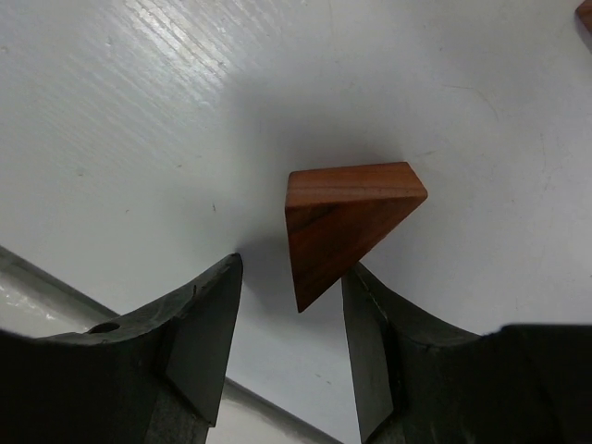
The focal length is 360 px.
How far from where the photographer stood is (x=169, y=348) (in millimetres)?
72

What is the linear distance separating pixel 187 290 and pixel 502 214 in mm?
118

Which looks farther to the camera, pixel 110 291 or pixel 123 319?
pixel 110 291

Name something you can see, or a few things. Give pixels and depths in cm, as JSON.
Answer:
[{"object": "reddish-brown wedge", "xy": [345, 218], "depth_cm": 11.0}]

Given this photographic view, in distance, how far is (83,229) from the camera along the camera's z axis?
147 millimetres

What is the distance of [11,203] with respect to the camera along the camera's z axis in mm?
142

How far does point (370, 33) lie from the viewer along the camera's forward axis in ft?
0.364

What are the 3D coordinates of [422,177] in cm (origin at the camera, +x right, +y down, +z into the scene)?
(4.3, -1.6, 13.3)

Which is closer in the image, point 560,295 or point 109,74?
point 109,74

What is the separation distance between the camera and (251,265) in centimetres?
15.4

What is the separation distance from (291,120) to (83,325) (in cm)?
13.5

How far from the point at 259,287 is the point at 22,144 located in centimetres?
10.4

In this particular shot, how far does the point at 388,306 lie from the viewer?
92 millimetres

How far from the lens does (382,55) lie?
11.4 centimetres

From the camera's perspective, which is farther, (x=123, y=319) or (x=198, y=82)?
(x=198, y=82)

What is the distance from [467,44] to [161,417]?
5.09 inches

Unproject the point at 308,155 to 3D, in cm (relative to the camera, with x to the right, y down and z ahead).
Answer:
(0.2, -2.3, 13.0)

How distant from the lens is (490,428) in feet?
0.124
